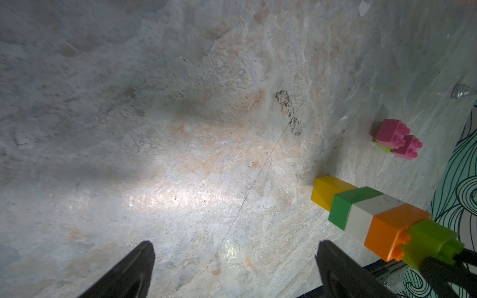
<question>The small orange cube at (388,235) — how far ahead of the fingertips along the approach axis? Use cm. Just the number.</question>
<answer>3.8</answer>
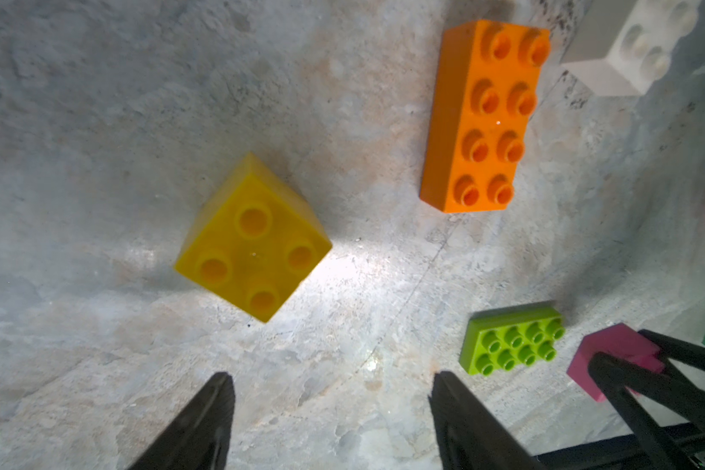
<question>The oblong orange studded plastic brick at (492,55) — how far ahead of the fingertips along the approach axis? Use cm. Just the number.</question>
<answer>4.6</answer>
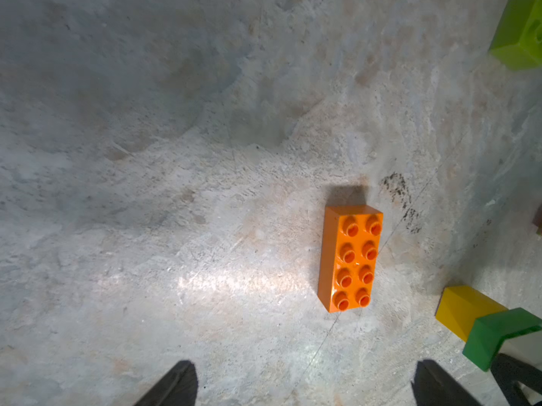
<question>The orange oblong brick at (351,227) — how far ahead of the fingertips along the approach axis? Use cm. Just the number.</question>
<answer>7.5</answer>
